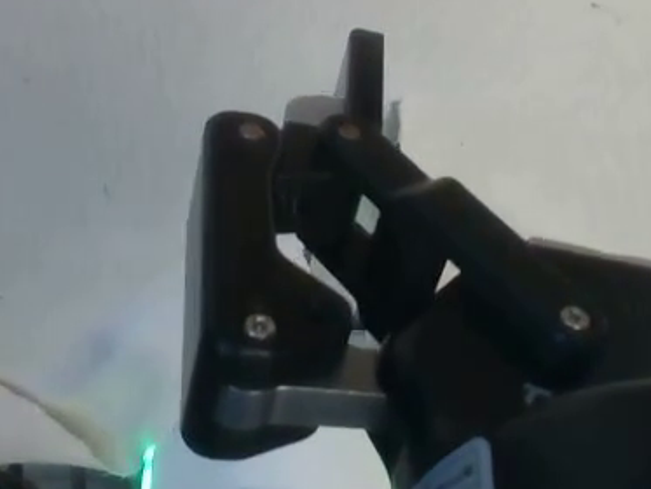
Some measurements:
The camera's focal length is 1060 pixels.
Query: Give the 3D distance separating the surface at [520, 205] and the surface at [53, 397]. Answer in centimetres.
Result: 30.4
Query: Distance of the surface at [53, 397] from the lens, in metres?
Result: 0.648
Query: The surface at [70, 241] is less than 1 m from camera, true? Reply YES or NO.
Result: YES
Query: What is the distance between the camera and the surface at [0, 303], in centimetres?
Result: 59.8
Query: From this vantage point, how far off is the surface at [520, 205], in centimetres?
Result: 55.1
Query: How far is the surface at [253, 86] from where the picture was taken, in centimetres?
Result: 50.1
